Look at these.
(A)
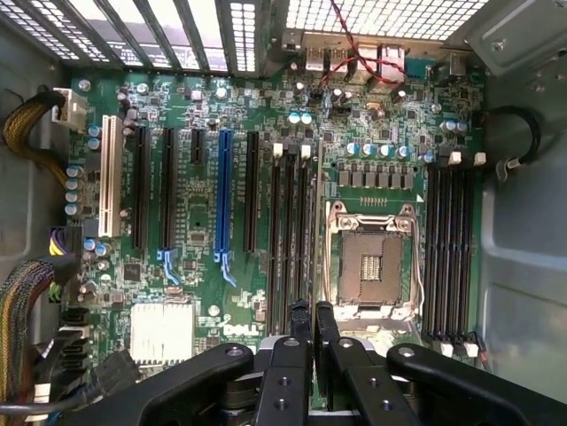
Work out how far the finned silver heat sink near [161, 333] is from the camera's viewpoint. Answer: 254 mm.
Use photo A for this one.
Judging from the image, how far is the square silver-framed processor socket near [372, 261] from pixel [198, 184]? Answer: It comes to 147 mm.
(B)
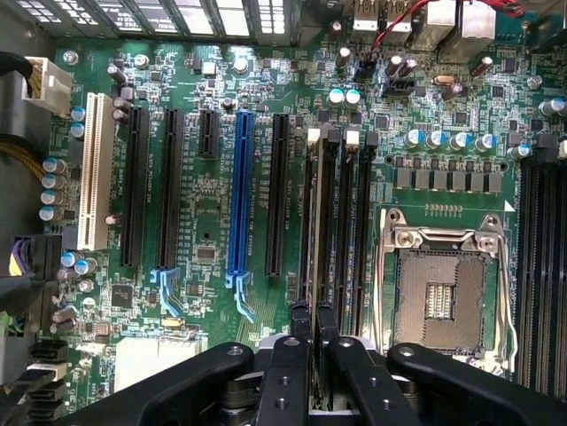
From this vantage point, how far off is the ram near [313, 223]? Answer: Roughly 198 mm.
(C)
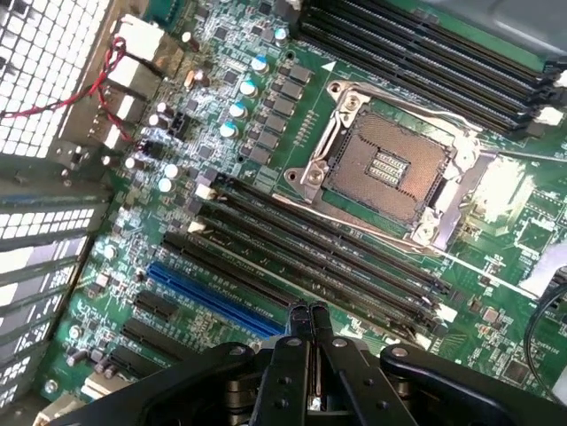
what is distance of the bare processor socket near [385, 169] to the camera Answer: About 200 mm from the camera.
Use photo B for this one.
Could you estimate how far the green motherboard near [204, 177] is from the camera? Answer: Approximately 202 mm.
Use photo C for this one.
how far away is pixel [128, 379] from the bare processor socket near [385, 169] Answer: Around 207 mm.
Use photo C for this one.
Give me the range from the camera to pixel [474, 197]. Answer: Approximately 196 mm.
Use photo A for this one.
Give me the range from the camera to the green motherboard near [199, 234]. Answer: Roughly 265 mm from the viewpoint.
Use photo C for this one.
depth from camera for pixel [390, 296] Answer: 202 mm.
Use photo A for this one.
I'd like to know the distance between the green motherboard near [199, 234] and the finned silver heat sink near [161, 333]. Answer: My estimate is 77 mm.
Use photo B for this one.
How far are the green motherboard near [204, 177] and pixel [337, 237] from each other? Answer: Just about 84 mm.
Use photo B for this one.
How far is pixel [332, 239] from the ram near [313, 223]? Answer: Straight line: 14 mm.
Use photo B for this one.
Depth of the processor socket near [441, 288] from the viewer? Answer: About 197 mm from the camera.
